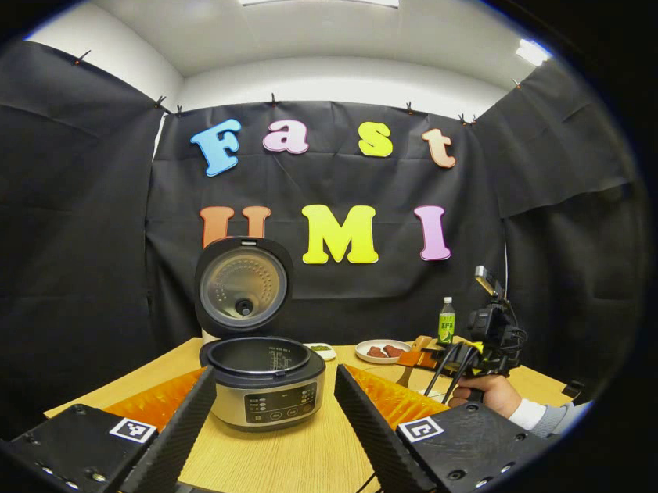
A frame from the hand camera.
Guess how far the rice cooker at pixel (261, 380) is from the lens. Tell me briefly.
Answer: The rice cooker at pixel (261, 380) sits 0.319 m from the camera.
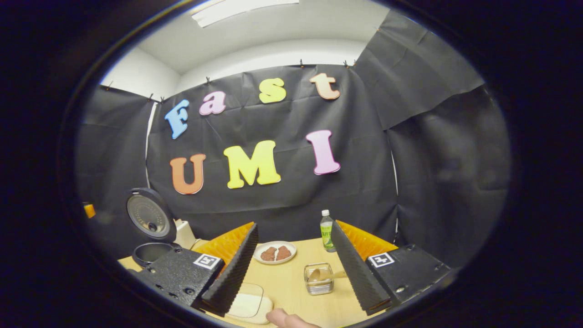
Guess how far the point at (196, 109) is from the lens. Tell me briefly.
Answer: The point at (196, 109) sits 0.869 m from the camera.
